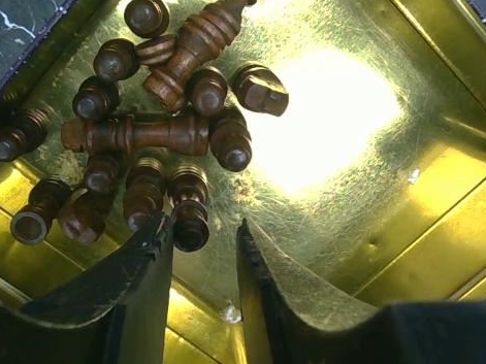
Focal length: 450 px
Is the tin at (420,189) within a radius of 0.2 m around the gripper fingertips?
yes
